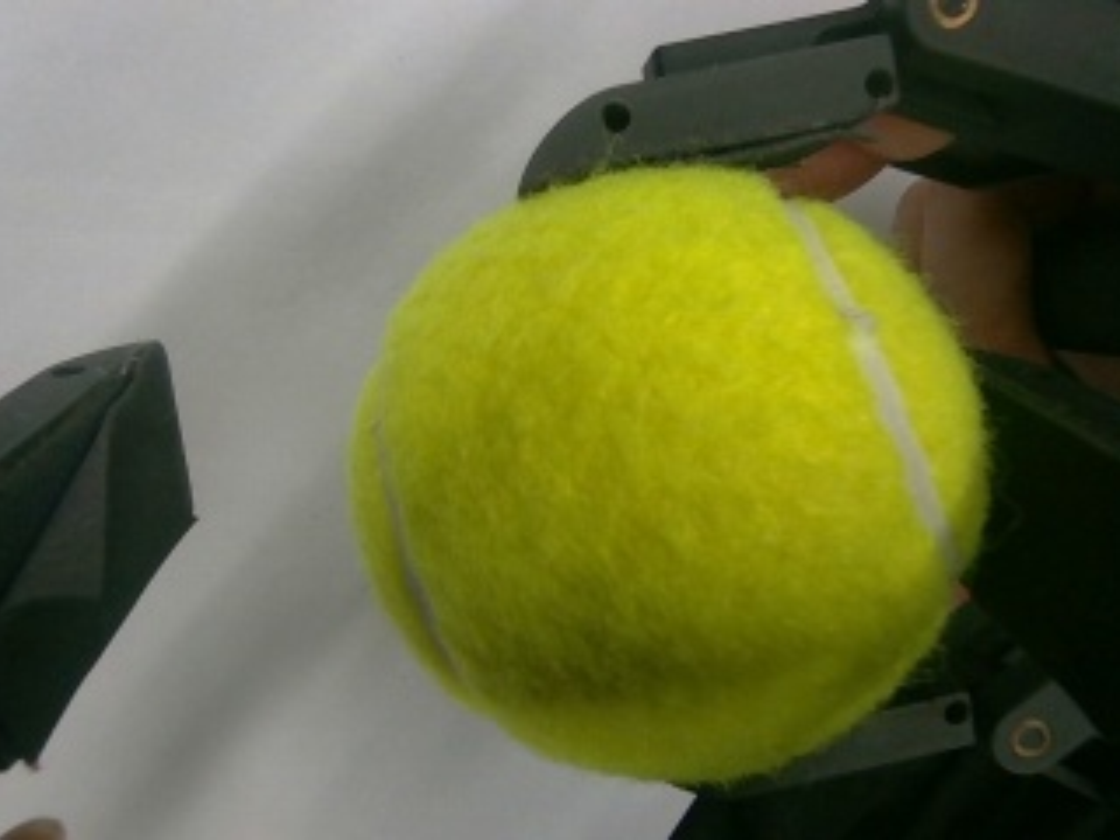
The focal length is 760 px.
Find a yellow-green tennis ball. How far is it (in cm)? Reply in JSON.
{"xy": [666, 446], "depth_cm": 6.0}
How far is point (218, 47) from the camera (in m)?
0.151
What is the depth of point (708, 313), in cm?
6.2
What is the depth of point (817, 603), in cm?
6.1
